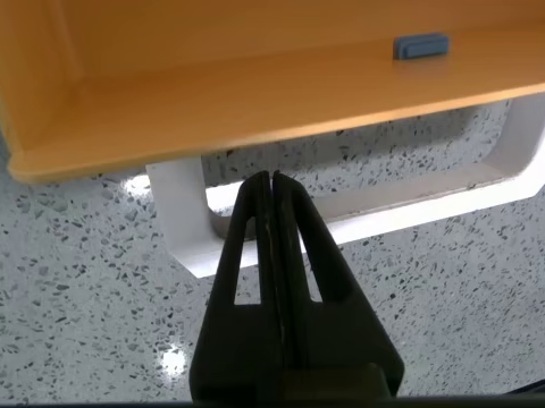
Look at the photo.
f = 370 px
- Compare the depth of the open tray at 223,68 and pixel 215,196. Which is farther?
- pixel 215,196
- Compare the depth of pixel 395,160 and pixel 412,186. Which is farther?
- pixel 395,160
- Compare the depth of pixel 295,101 and pixel 501,172. Which is farther?
- pixel 501,172
- Report the depth value at pixel 93,285. Roughly is fine. Write numbers in words.
- fifteen centimetres
- Pixel 412,186 is how far from the open tray at 223,68? Roughly is fine. Write numbers in words.
- eight centimetres
